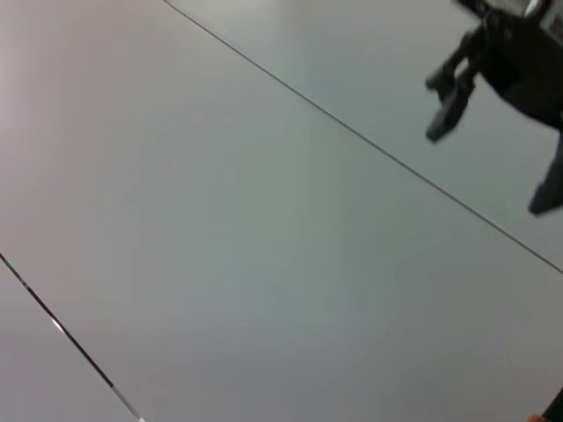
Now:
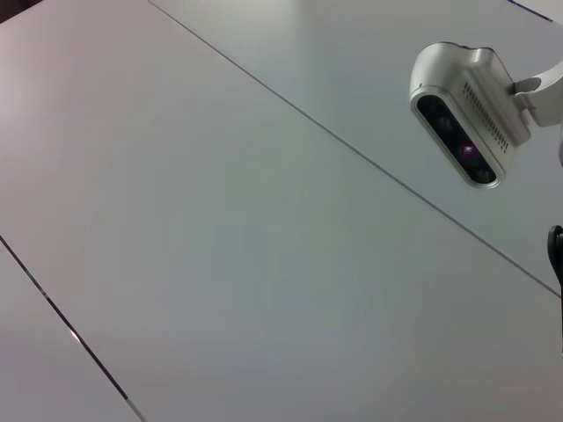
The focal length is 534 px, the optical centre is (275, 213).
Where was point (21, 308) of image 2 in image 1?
[1, 299]
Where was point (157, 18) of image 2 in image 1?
out of view
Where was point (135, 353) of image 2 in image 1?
[120, 341]
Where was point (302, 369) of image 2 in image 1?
[292, 351]
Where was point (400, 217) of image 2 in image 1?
[389, 193]
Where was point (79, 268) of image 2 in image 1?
[60, 256]
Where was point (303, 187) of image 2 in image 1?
[288, 166]
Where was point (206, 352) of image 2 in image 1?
[193, 337]
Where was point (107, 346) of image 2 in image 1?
[92, 335]
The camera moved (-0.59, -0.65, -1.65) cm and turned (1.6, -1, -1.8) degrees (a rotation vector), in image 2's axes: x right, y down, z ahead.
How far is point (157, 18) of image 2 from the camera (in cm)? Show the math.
In image 1: out of view, so can't triangulate
Depth by eye ≈ 87.9 cm
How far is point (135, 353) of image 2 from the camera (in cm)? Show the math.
In image 1: (120, 341)
Lens distortion: small
Corrected for the turn = (120, 341) rotated by (-1.6, 1, 1.8) degrees = (125, 351)
Disparity in x = 125 - 135 = -10 px
Pixels from centre = 125 - 275 = -150 px
Depth = (focal length * move right - pixels from centre * move ahead) / disparity = (534 * (-0.59) - (-150) * (-1.65)) / (-10) = (-315.06 - 247.5) / (-10) = -562.56 / (-10) = 56.3 cm
